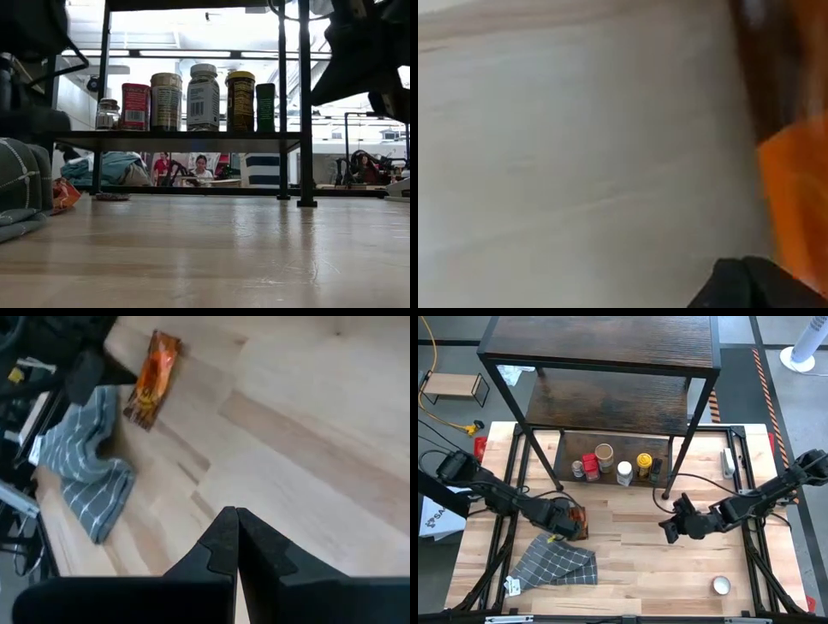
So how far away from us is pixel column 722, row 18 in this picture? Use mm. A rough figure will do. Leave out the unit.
88
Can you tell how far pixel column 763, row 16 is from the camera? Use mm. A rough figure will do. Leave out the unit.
87
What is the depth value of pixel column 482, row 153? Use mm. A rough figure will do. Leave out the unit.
95
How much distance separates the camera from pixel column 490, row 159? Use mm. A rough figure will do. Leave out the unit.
95
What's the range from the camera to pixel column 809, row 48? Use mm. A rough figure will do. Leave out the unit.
86
